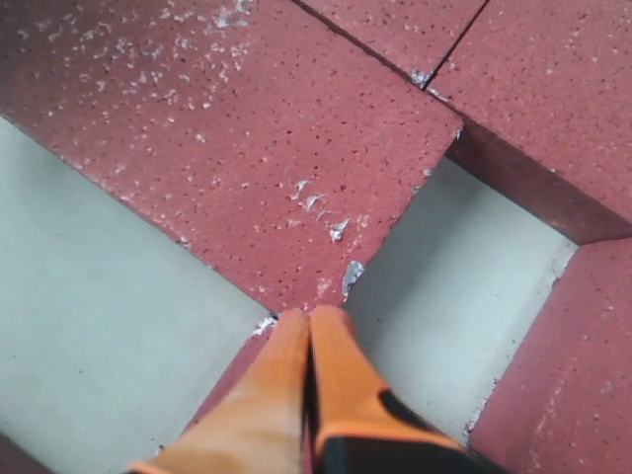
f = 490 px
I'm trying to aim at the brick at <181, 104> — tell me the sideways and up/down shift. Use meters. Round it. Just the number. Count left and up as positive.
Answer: 0.06, 0.04
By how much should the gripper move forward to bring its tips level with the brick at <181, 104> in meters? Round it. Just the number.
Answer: 0.12
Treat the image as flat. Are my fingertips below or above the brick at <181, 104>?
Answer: below
